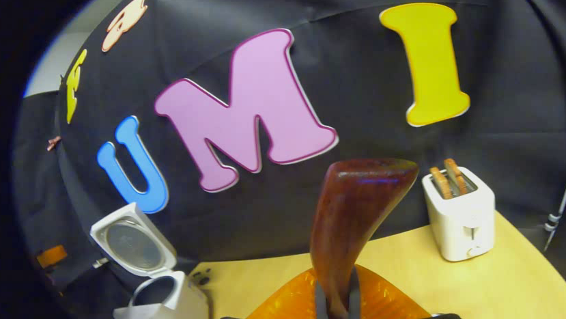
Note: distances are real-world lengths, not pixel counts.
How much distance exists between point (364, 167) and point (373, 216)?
0.023 m

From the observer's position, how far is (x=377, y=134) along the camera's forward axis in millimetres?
419

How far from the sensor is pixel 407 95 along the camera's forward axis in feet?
1.192

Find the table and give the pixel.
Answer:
(506,309)

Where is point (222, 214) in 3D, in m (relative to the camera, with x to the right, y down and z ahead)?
(-0.177, 0.173, 0.590)

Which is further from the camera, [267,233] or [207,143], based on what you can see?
[267,233]

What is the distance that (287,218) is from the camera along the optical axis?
0.565 meters

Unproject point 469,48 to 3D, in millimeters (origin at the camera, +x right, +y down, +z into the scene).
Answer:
(351, -271, 263)

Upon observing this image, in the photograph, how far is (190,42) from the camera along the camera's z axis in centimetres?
40.3

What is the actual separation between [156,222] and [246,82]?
0.599 meters

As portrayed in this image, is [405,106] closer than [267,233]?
Yes

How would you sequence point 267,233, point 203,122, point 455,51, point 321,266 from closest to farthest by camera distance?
point 321,266 < point 455,51 < point 203,122 < point 267,233

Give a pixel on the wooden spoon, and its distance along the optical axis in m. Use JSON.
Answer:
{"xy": [349, 220], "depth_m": 0.079}

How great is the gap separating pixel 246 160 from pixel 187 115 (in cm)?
18.4

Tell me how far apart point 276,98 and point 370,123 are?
0.648ft

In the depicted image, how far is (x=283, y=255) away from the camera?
2.170 ft

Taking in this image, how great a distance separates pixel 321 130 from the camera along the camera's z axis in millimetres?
429

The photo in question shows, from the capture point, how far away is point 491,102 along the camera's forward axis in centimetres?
29.5

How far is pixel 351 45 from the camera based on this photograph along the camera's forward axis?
34.6 centimetres
